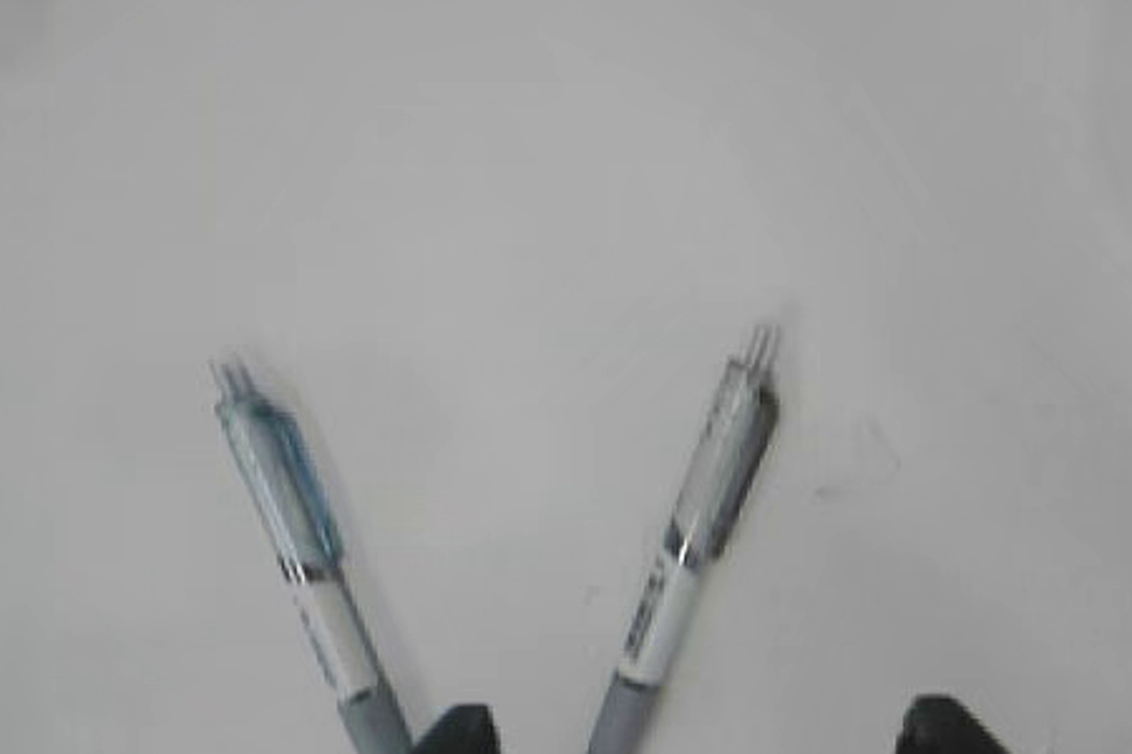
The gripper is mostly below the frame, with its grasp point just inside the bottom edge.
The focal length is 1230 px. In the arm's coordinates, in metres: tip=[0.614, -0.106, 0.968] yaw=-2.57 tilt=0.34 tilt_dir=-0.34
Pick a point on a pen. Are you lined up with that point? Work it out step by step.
Pen: pixel (740, 418)
Going straight down, the gripper lands at: (837, 469)
Offset right in the picture ≈ -0.022 m
Offset up in the picture ≈ 0.013 m
Picture right, in the arm's axes = (cos(yaw), sin(yaw)) = (cos(-2.57), sin(-2.57)) = (-0.841, -0.541)
Picture up, in the arm's axes = (-sin(yaw), cos(yaw)) = (0.541, -0.841)
Move = offset right × picture right + offset up × picture up = -0.022 × (-0.841, -0.541) + 0.013 × (0.541, -0.841) = (0.026, 0.001) m
Goal = tip + move = (0.614, -0.106) + (0.026, 0.001) = (0.640, -0.105) m
Distance to move = √(0.026² + 0.001²) = 0.026 m
Lined up (within 0.02 m)? 0.026 ≥ 0.02, so no
